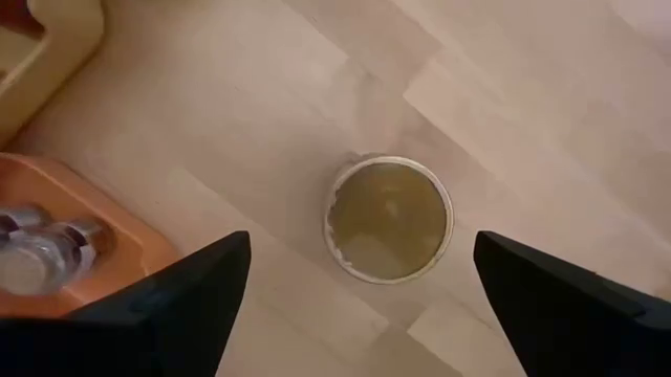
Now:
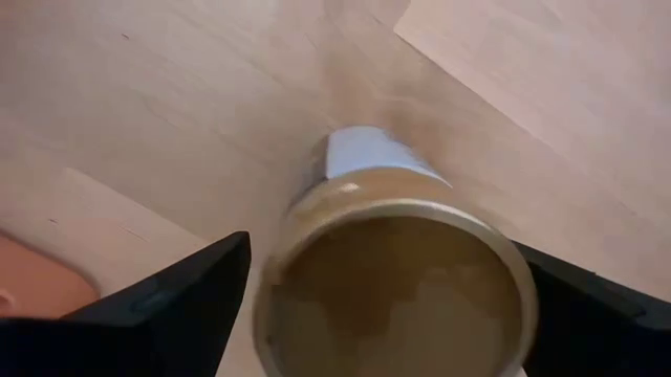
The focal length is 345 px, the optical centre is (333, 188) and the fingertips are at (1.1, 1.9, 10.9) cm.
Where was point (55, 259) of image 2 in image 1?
[152, 230]
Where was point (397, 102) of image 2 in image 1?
[401, 139]
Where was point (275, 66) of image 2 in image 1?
[326, 113]
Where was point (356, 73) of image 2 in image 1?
[377, 121]
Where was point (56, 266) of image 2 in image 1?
[155, 234]
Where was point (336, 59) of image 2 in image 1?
[365, 112]
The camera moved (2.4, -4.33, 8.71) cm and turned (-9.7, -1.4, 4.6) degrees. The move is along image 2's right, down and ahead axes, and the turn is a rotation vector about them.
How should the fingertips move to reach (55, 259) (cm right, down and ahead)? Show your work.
Match in image 1: (152, 230)
Lens distortion: small
Without the rotation = (152, 230) rotated by (9.7, 1.4, -4.6) degrees = (166, 185)
Parallax in x = 166 - 55 = 111 px
Pixels from centre = 166 - 333 = -167 px
Depth = (focal length * move right - pixels from centre * move ahead) / parallax = (345 * 2.4 - (-167) * 8.71) / 111 = (828 - (-1454.57)) / 111 = 2282.57 / 111 = 20.6 cm
Right of the camera ~ -16.9 cm
Down from the camera ~ 4.2 cm
From the fingertips = (right, down, depth) - fingertips = (-16.9, 4.2, 20.6) - (1.1, 1.9, 10.9) = (-18.0, 2.3, 9.7) cm
Would closing now pinch that exact spot? no
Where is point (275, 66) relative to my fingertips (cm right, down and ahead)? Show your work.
Match in image 1: (326, 113)
Lens distortion: small
Without the rotation = (326, 113) rotated by (9.7, 1.4, -4.6) degrees = (326, 49)
Parallax in x = 326 - 275 = 51 px
Pixels from centre = 326 - 333 = -7 px
Depth = (focal length * move right - pixels from centre * move ahead) / parallax = (345 * 2.4 - (-7) * 8.71) / 51 = (828 - (-60.97)) / 51 = 888.97 / 51 = 17.4 cm
Right of the camera = (x - centre x) * depth / focal length = (275 - 333) * 17.4 / 345 = -2.9 cm
Down from the camera = (y - centre y) * depth / focal length = (66 - 188) * 17.4 / 345 = -6.2 cm
From the fingertips = (right, down, depth) - fingertips = (-2.9, -6.2, 17.4) - (1.1, 1.9, 10.9) = (-4.0, -8.1, 6.5) cm
Would closing now pinch that exact spot? no
